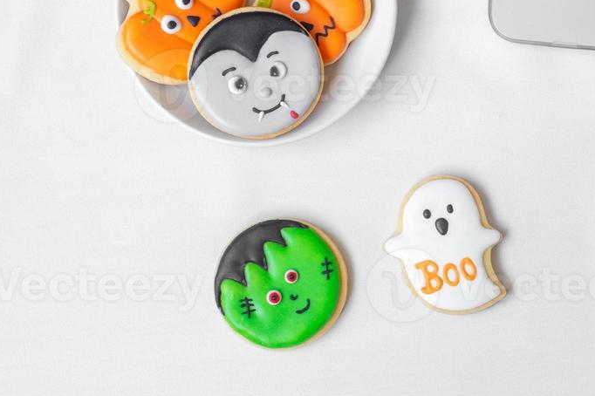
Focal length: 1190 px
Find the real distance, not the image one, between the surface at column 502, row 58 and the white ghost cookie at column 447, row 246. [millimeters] 85
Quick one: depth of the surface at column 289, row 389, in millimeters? 511
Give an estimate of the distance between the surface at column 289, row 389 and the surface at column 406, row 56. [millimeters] 152
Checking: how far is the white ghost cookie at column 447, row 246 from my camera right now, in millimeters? 503
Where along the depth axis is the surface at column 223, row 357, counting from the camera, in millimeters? 512
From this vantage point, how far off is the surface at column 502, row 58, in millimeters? 517
